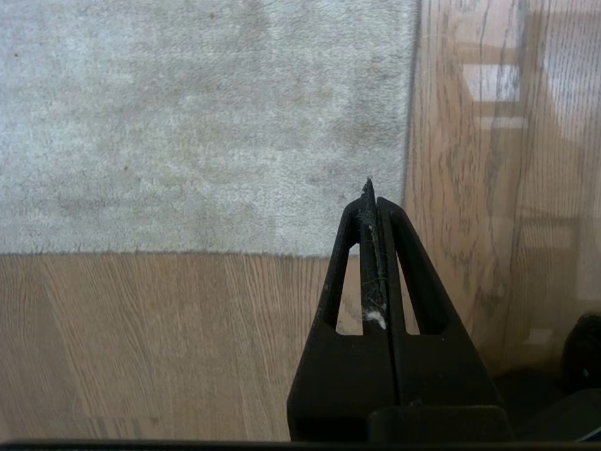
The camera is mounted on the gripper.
Operator: Camera-to-spot at (8, 428) range? Round it. Reply in plain English.
Robot: About 69 cm from the camera.
Operator: Camera-to-spot at (91, 157) range? Round it. Reply in plain English.
Robot: About 51 cm from the camera.
Operator: Camera-to-spot at (297, 344) range? Round it. Reply in plain English.
Robot: About 57 cm from the camera.
Operator: Camera-to-spot at (18, 71) range? Round it. Reply in plain English.
Robot: About 49 cm from the camera.
Operator: Camera-to-spot at (171, 352) range? Round it. Reply in plain English.
Robot: About 60 cm from the camera.
